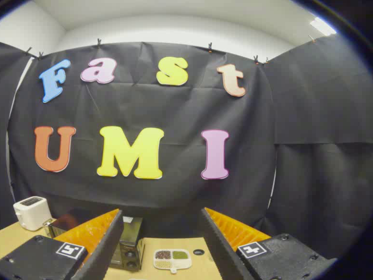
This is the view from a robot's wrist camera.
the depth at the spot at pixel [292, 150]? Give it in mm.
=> 825 mm
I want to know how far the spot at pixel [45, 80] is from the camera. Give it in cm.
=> 67 cm
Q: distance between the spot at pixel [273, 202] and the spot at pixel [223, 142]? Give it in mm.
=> 618 mm
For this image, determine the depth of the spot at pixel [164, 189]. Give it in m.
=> 0.77 m
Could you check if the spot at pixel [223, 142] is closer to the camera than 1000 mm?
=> Yes
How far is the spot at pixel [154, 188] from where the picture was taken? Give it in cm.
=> 76 cm
